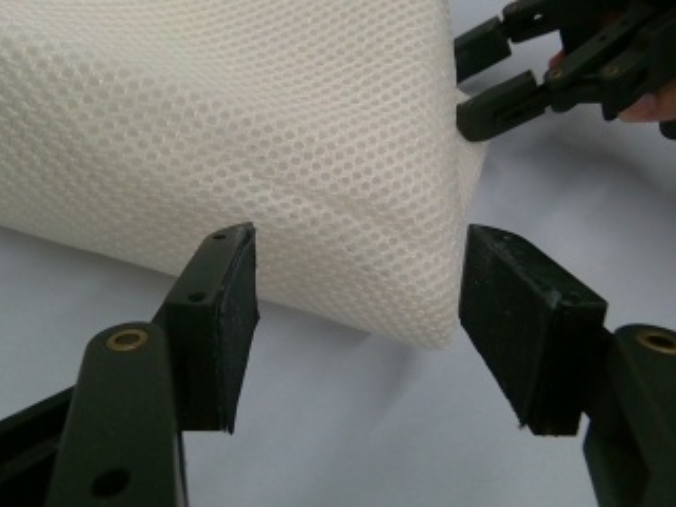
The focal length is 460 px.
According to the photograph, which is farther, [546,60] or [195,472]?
[546,60]

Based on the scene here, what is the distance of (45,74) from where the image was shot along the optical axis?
5.17 inches

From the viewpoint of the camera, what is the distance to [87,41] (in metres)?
0.14

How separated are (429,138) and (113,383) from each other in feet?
0.44

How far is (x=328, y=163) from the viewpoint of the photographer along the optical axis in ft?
0.48

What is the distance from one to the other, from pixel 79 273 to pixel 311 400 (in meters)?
0.11

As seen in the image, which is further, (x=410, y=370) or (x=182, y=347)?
(x=410, y=370)

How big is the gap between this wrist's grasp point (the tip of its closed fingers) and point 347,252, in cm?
4.0

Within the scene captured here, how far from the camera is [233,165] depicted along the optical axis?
14.4 centimetres

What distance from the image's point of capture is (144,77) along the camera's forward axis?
5.41 inches

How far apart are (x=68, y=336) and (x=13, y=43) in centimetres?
10.1

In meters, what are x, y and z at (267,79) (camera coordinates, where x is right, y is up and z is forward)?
(-0.025, 0.062, 0.161)

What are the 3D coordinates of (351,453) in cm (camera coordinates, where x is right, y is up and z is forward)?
(0.5, -8.1, 18.5)

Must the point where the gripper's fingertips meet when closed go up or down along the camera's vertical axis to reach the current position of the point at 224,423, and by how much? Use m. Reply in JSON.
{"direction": "down", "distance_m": 0.028}

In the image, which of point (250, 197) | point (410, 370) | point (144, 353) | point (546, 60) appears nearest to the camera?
point (144, 353)

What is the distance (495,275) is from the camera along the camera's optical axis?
0.301ft

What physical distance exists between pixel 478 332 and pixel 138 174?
110mm

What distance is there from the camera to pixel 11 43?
12.9cm

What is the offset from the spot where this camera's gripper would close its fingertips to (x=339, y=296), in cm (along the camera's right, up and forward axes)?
(-0.4, -1.3, 4.9)

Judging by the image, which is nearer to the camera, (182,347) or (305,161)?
(182,347)

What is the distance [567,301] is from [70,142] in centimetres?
14.0

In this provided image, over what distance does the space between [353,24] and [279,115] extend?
2.70 inches

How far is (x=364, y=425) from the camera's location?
191 mm

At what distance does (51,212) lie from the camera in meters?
0.15

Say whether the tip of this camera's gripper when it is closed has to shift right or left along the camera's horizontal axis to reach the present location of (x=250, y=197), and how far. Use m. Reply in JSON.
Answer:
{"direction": "left", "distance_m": 0.032}

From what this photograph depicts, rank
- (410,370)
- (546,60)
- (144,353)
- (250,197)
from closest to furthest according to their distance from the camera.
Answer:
(144,353)
(250,197)
(410,370)
(546,60)

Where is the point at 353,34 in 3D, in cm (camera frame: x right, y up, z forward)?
(0.6, 8.8, 18.4)
